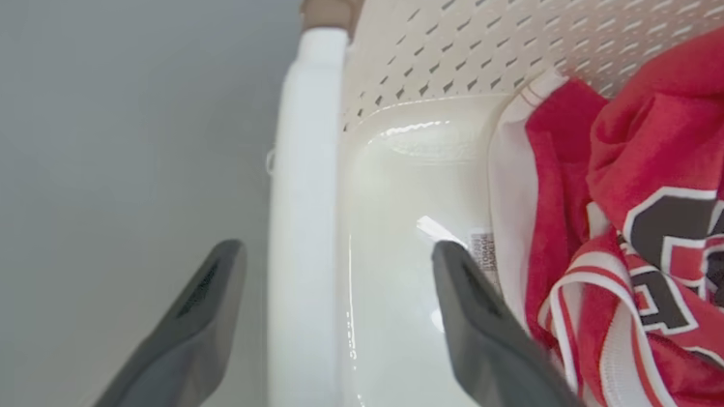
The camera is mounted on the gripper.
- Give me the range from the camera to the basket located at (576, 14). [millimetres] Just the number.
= 178
